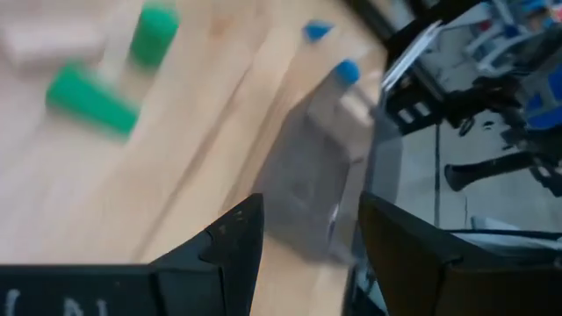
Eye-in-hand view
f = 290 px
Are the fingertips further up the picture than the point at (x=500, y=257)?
yes
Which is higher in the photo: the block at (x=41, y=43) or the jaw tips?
the block at (x=41, y=43)
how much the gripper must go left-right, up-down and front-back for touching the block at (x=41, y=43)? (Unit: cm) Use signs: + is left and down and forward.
[+19.3, -6.6, +13.3]
